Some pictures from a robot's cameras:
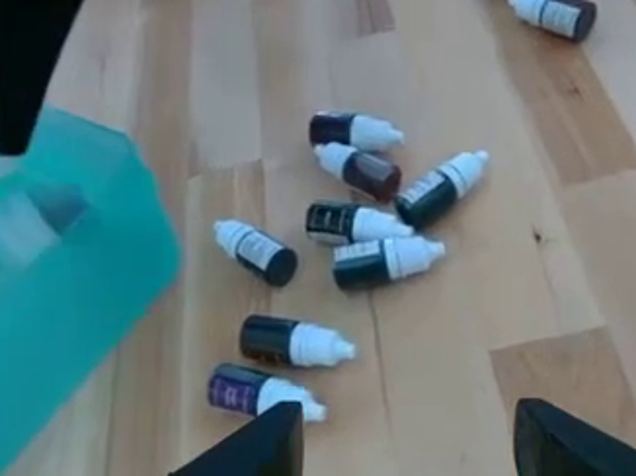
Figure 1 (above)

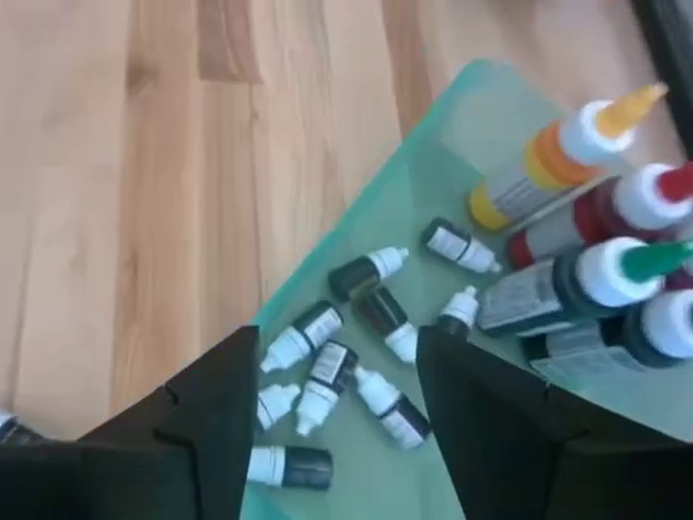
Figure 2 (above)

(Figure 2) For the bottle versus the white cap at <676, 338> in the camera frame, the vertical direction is up.
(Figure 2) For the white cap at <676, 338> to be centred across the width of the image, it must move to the left.
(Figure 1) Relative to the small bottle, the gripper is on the right.
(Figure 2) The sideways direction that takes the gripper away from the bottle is left.
